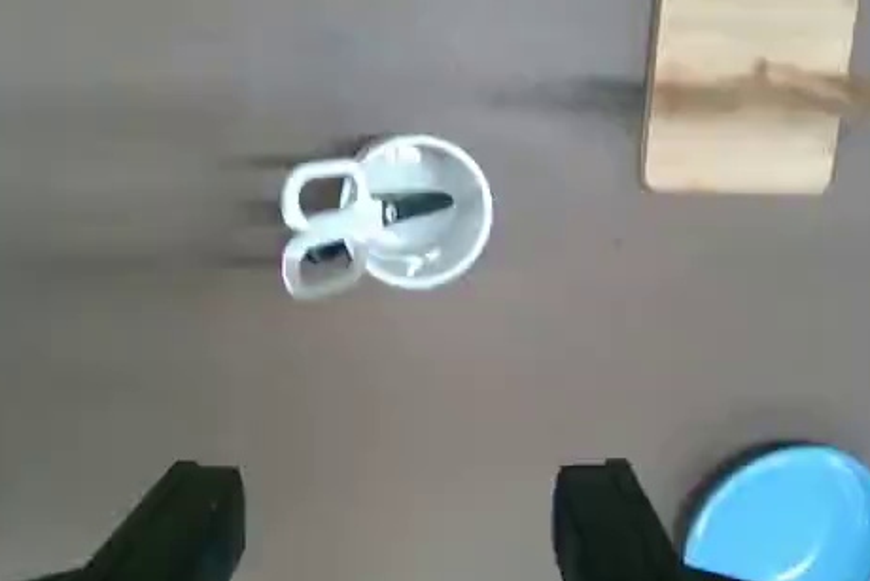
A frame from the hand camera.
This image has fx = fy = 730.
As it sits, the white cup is 13.1 cm tall.
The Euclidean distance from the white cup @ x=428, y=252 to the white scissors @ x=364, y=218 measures 7.6 cm.
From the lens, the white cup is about 50.8 cm away.
